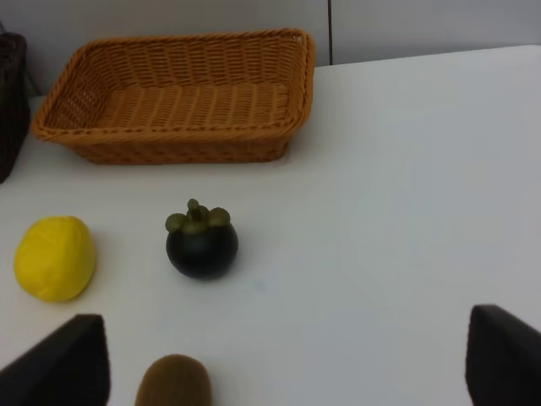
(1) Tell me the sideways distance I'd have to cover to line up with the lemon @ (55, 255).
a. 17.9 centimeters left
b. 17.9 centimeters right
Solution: a.
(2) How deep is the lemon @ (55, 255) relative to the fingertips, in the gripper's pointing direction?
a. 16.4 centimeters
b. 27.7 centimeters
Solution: b.
